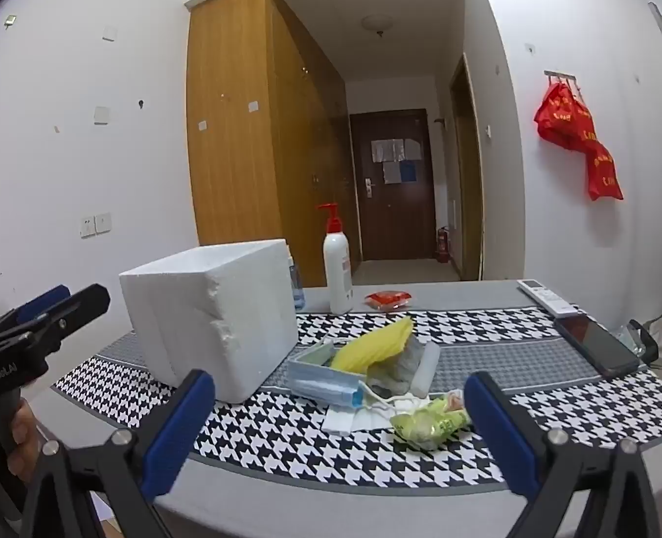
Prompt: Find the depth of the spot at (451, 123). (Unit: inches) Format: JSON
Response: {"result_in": 105.1}

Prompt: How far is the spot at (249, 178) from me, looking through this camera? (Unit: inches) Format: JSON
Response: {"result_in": 63.3}

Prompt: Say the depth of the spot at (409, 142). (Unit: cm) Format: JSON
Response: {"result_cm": 363.6}

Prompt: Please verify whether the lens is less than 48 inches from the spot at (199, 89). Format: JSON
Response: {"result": false}

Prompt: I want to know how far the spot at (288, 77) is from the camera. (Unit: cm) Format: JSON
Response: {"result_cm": 171.0}

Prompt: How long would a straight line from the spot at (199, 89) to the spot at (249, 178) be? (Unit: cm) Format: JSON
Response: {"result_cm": 73.6}

